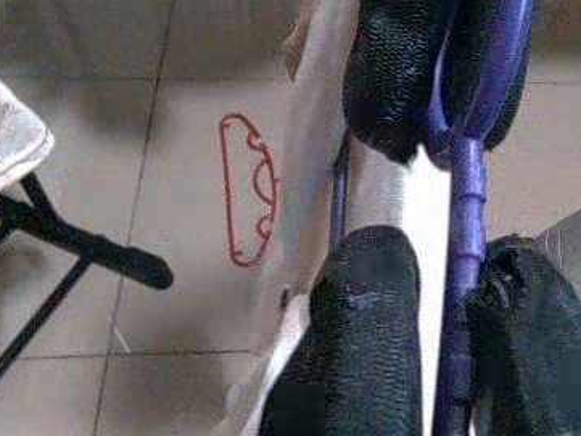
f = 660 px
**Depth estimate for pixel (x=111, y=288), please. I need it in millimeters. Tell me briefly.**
The scene depth at pixel (x=111, y=288) is 989 millimeters.

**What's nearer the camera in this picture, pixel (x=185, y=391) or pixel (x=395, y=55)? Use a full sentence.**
Between pixel (x=185, y=391) and pixel (x=395, y=55), the one more in the foreground is pixel (x=395, y=55).

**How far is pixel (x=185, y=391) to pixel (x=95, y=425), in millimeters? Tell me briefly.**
As the crow flies, pixel (x=185, y=391) to pixel (x=95, y=425) is 118 millimeters.

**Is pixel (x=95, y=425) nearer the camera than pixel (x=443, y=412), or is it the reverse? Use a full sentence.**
Looking at pixel (x=95, y=425) and pixel (x=443, y=412), the camera sits closer to pixel (x=443, y=412).

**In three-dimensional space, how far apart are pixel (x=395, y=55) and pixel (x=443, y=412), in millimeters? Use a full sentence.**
The real-world distance between pixel (x=395, y=55) and pixel (x=443, y=412) is approximately 58 millimeters.

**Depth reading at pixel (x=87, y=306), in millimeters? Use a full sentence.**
In this image, the depth of pixel (x=87, y=306) is roughly 977 millimeters.

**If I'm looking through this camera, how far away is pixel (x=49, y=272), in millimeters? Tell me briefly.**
Pixel (x=49, y=272) is at a depth of 1008 millimeters.

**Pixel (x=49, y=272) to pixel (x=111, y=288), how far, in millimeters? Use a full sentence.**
The direct distance between pixel (x=49, y=272) and pixel (x=111, y=288) works out to 97 millimeters.

